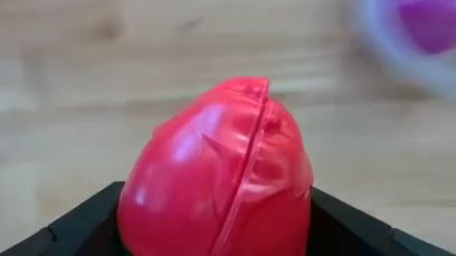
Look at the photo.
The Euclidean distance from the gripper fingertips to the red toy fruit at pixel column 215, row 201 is 0.032 meters.
